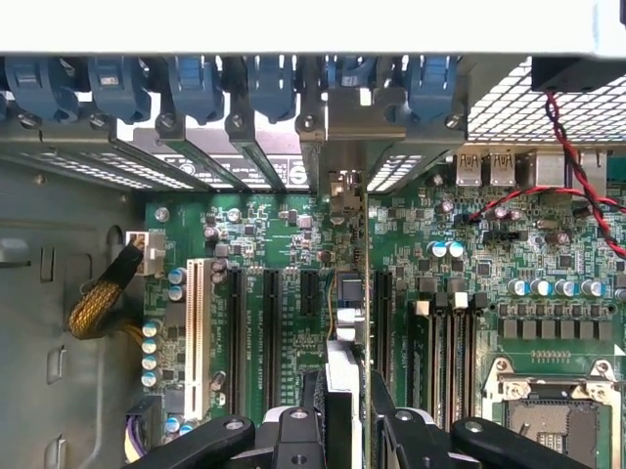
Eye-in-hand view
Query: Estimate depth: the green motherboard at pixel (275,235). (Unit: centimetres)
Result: About 22.1 centimetres.
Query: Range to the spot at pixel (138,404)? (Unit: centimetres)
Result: About 20.9 centimetres.
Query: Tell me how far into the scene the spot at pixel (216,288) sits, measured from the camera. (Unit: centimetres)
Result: About 21.9 centimetres.
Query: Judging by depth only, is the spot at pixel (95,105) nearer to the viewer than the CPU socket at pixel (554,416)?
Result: Yes.
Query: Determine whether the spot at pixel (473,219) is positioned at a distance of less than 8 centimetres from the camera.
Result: No.
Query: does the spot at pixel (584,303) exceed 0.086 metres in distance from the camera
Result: Yes.
